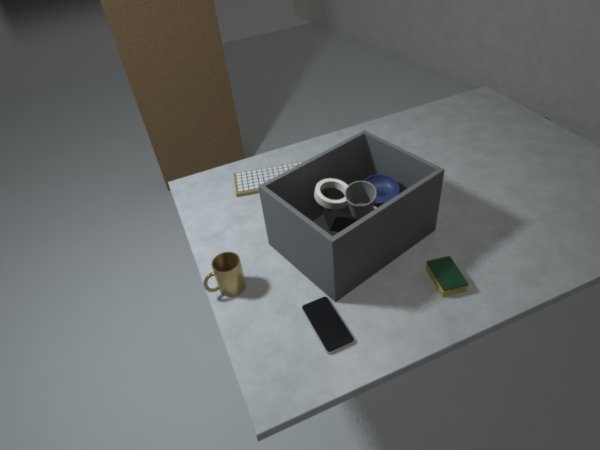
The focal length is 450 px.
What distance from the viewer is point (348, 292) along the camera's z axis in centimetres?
118.3

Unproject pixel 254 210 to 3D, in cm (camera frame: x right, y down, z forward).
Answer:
(-15.0, -4.8, 147.7)

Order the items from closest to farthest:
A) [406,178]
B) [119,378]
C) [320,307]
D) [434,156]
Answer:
[320,307], [406,178], [434,156], [119,378]

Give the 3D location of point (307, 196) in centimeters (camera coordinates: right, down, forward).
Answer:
(2.4, -8.6, 133.4)

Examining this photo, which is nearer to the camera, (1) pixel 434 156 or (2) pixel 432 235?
(2) pixel 432 235

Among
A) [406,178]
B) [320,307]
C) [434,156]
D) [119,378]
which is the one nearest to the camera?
[320,307]

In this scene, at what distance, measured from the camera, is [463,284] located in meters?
1.13

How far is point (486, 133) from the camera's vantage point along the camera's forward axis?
1.70 m

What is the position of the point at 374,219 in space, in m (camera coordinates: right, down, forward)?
(0.182, -0.014, 1.086)

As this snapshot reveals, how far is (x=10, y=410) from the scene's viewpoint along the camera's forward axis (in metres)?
2.00

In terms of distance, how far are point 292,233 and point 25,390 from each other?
171.2 centimetres

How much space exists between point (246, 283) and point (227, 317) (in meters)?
0.12

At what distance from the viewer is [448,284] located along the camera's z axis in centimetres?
113.6

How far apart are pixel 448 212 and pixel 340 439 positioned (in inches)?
40.28

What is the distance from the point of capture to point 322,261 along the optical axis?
3.641 ft

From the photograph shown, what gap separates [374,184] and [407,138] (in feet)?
1.57

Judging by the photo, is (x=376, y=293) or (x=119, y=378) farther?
(x=119, y=378)

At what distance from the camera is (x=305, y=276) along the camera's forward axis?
1242mm

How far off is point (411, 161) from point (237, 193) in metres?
0.60

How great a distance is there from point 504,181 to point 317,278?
74.8 cm

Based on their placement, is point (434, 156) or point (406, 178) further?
point (434, 156)

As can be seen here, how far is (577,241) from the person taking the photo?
4.102ft

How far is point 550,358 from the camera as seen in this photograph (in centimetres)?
195.9
